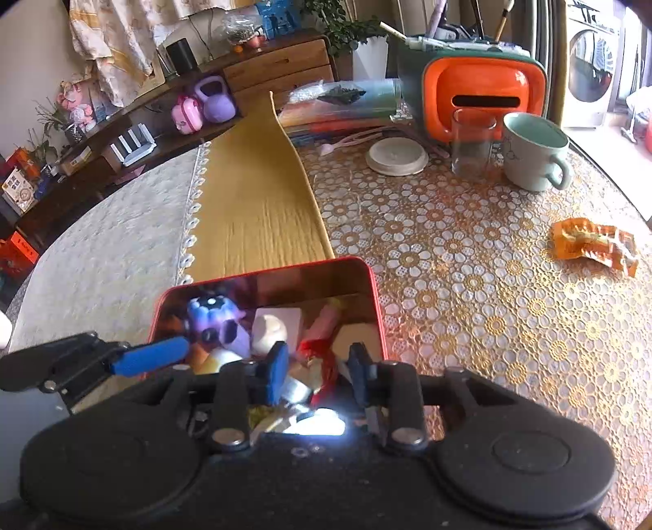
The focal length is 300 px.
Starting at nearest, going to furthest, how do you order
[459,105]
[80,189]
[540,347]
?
[540,347]
[459,105]
[80,189]

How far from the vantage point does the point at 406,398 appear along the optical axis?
7.2cm

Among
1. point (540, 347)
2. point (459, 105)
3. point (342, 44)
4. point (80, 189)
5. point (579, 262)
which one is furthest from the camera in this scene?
point (80, 189)

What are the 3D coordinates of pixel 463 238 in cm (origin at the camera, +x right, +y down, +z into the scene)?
(14.7, -4.0, 28.5)

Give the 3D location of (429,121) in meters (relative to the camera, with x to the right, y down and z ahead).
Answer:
(0.137, -0.196, 0.327)

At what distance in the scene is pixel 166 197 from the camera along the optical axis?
0.459m

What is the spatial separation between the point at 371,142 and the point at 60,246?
68.6 cm

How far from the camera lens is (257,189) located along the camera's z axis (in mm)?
402

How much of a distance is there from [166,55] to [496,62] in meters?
1.714

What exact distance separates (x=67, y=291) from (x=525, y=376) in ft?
2.123

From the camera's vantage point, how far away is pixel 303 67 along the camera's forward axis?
3.931ft

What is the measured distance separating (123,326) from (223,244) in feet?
0.547

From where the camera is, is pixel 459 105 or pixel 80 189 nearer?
pixel 459 105

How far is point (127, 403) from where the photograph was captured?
61mm

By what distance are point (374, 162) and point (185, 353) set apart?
1.039ft

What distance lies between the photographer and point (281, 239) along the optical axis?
0.336 meters

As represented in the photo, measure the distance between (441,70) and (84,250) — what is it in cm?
64.6

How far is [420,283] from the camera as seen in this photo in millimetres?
268

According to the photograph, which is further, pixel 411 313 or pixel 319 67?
pixel 319 67

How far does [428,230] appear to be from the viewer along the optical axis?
300mm

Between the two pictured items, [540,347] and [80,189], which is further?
[80,189]

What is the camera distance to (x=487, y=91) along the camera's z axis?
27.9 centimetres

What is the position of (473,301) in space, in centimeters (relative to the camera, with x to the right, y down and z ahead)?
(13.6, 2.1, 24.5)
